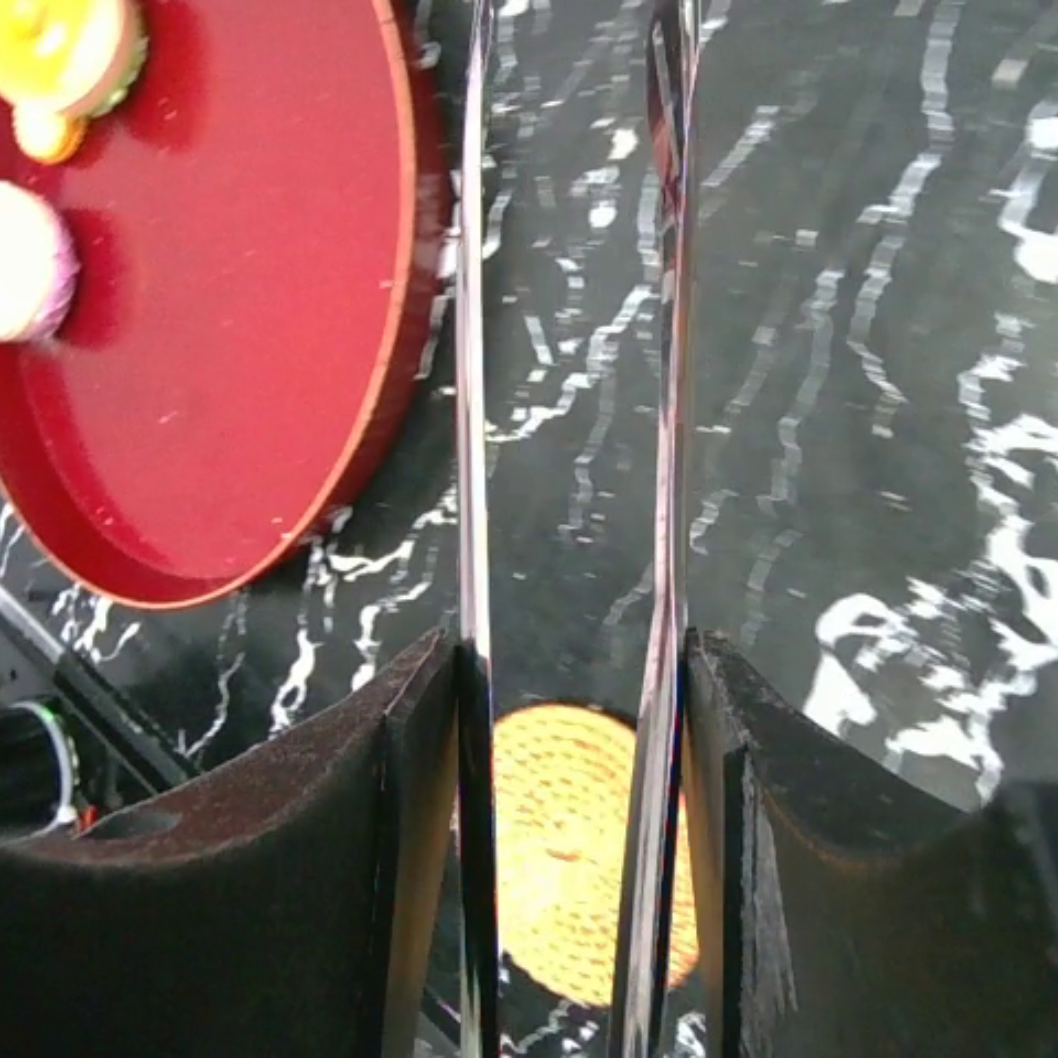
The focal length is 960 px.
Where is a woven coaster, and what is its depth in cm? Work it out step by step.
Position in the image: (560, 743)
Endpoints: (543, 984), (567, 707)
Size in the image = sqrt((567 - 543)^2 + (984 - 707)^2) = 278 px
Actual size ≈ 9.7 cm
Distance from the camera = focal length * actual size / size in the image = 960 * 9.7 / 278 = 33.5 cm
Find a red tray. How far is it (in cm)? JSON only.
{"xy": [186, 428], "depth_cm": 40.8}
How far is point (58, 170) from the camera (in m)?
0.448
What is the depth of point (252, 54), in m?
0.375
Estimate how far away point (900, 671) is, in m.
0.260
